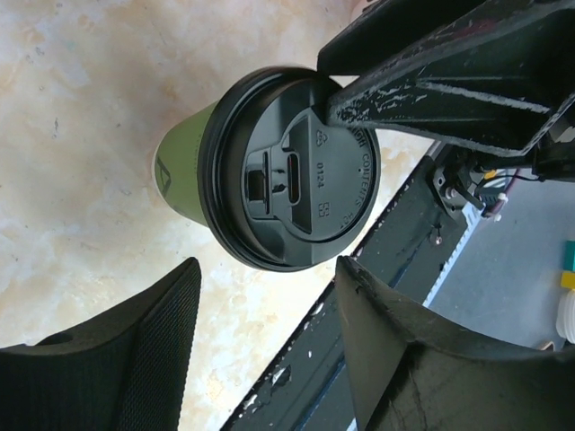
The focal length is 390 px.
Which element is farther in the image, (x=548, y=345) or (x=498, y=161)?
(x=548, y=345)

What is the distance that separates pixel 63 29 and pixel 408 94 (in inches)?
7.41

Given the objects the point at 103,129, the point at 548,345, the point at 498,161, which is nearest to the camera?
the point at 103,129

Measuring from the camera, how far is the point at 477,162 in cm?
45.3

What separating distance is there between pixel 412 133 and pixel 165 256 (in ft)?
0.562

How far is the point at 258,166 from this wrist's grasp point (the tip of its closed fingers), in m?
0.039

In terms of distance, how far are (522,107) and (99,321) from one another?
0.155 m

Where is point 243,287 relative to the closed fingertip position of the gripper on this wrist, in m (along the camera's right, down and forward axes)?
(-0.026, 0.035, 0.144)

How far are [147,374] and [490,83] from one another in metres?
0.148

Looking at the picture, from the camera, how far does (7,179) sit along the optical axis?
196mm

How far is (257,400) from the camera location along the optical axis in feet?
1.012

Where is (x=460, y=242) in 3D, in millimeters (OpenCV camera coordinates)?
(204, 33, 470)

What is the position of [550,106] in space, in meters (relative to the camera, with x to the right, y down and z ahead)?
(0.094, -0.039, 0.143)

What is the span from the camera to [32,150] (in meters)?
0.202

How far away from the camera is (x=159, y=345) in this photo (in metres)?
0.091

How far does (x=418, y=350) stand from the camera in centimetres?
6.9

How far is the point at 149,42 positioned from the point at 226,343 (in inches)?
8.41

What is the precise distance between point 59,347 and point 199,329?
8.64 inches

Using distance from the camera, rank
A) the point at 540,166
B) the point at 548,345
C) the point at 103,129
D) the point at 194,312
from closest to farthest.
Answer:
the point at 194,312
the point at 103,129
the point at 540,166
the point at 548,345

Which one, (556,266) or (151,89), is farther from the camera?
(556,266)

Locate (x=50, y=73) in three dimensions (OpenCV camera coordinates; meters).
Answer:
(-0.130, -0.078, 0.205)

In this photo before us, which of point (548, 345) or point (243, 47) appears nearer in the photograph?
point (243, 47)

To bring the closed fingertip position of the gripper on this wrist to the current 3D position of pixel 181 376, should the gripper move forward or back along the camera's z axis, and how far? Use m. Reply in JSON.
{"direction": "back", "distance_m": 0.034}

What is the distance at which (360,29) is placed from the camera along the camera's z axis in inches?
6.32

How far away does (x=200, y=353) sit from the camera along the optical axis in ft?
0.902

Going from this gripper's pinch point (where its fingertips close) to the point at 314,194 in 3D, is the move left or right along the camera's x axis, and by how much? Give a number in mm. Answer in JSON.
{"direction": "right", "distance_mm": 19}

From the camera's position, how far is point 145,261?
0.806 feet
